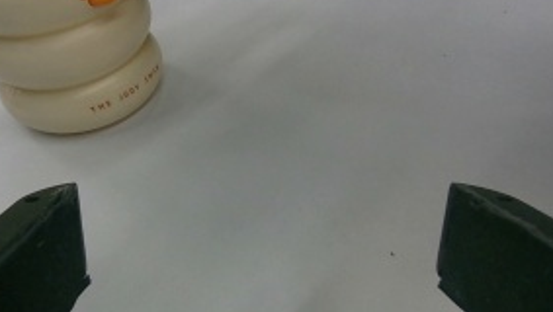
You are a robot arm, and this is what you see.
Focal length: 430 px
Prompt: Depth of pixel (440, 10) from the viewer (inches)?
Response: Approx. 13.3 inches

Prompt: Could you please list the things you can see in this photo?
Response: There is a cream ringed object with small red lettering, a pale flat surface, and two dark gripper fingers.

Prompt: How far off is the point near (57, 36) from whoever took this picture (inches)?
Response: Approx. 8.0 inches

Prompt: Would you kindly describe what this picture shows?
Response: A gripper's two dark fingers reach in from the lower corners over a mostly bare, pale grey surface, with a glossy cream object made of stacked rounded rings partly visible at the upper left.

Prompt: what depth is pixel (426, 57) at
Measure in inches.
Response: Approx. 11.7 inches

